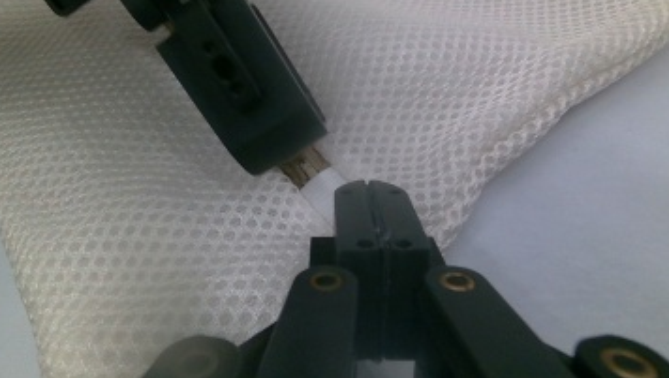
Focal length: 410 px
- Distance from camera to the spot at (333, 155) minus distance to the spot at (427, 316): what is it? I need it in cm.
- 4.7 centimetres
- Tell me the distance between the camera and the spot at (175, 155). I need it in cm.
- 10.5 centimetres
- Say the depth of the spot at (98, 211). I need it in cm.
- 9.2 centimetres
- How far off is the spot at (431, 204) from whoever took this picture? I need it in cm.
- 10.1 centimetres
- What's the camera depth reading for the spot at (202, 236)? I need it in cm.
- 9.3 centimetres
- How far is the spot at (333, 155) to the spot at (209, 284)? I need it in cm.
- 4.8 centimetres
